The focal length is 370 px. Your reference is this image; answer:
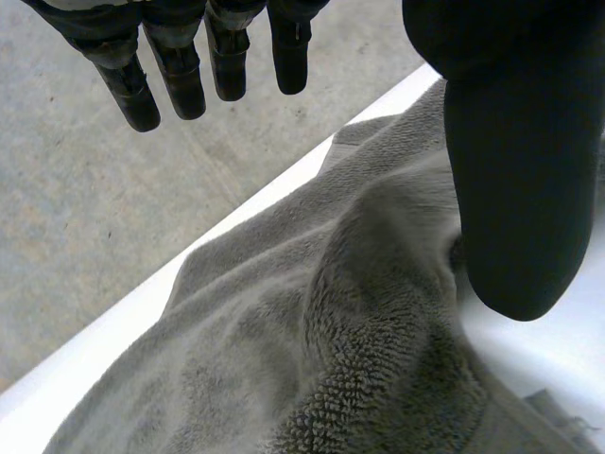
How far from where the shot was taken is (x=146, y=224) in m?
0.65

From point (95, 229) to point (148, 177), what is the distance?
12.3 centimetres

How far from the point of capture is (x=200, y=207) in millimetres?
689

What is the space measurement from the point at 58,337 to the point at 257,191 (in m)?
0.42

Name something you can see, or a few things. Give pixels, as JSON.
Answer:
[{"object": "cloth", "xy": [312, 359]}]

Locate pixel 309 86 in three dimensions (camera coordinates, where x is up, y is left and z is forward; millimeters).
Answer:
(290, -13, 749)

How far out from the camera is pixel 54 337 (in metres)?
0.61

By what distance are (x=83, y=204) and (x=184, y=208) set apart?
0.531ft

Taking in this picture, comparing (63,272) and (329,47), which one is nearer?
(63,272)

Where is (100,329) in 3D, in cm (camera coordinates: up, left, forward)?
(-15.7, 32.0, 58.1)

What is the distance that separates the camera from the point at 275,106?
0.73m

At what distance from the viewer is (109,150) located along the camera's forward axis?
61.8 centimetres

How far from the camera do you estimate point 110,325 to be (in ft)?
1.88

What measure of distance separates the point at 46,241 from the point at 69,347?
175 mm

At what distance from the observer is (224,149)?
27.36 inches

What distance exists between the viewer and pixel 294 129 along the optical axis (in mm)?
747
